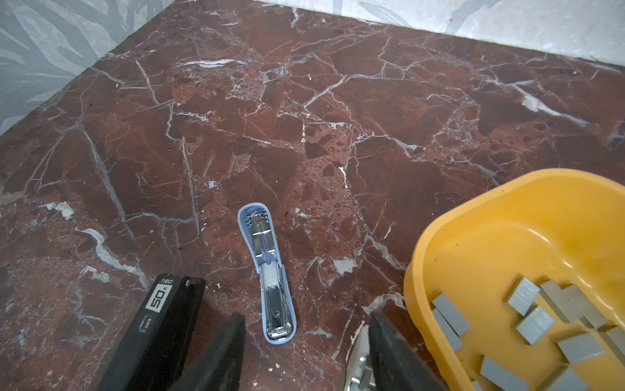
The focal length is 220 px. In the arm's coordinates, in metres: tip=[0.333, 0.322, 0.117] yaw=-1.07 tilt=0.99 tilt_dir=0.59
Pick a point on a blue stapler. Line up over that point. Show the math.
Blue stapler: pixel (267, 270)
Where the gripper would land: (318, 326)
Gap right in the picture ~ -0.043 m
Gap up in the picture ~ 0.041 m
Picture right, in the arm's axes = (cos(yaw), sin(yaw)) = (cos(-1.07), sin(-1.07)) = (0.480, -0.877)
Picture up, in the arm's axes = (-sin(yaw), cos(yaw)) = (0.877, 0.480)
Move = gap right * picture right + gap up * picture up = -0.043 * (0.480, -0.877) + 0.041 * (0.877, 0.480) = (0.015, 0.057) m
New position = tip + move = (0.333, 0.322) + (0.015, 0.057) = (0.348, 0.379) m
Length of the move = sqrt(0.015**2 + 0.057**2) = 0.059 m
Lined up before the move (within 0.02 m)? 0.059 >= 0.02, so no
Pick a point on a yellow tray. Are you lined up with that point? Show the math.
Yellow tray: pixel (521, 228)
Where the gripper would land: (318, 326)
Gap right in the picture ~ 0.186 m
Gap up in the picture ~ 0.071 m
Picture right, in the arm's axes = (cos(yaw), sin(yaw)) = (cos(-1.07), sin(-1.07)) = (0.480, -0.877)
Picture up, in the arm's axes = (-sin(yaw), cos(yaw)) = (0.877, 0.480)
Move = gap right * picture right + gap up * picture up = 0.186 * (0.480, -0.877) + 0.071 * (0.877, 0.480) = (0.152, -0.129) m
New position = tip + move = (0.333, 0.322) + (0.152, -0.129) = (0.485, 0.193) m
Length of the move = sqrt(0.152**2 + (-0.129)**2) = 0.199 m
Lined up (within 0.02 m)? 0.199 >= 0.02, so no
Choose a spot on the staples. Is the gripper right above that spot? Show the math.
Staples: pixel (537, 325)
Where the gripper would land: (318, 326)
Gap right in the picture ~ 0.164 m
Gap up in the picture ~ -0.001 m
Picture right, in the arm's axes = (cos(yaw), sin(yaw)) = (cos(-1.07), sin(-1.07)) = (0.480, -0.877)
Picture up, in the arm's axes = (-sin(yaw), cos(yaw)) = (0.877, 0.480)
Move = gap right * picture right + gap up * picture up = 0.164 * (0.480, -0.877) + (-0.001) * (0.877, 0.480) = (0.078, -0.144) m
New position = tip + move = (0.333, 0.322) + (0.078, -0.144) = (0.411, 0.178) m
Length of the move = sqrt(0.078**2 + (-0.144)**2) = 0.164 m
Lined up (within 0.02 m)? 0.164 >= 0.02, so no
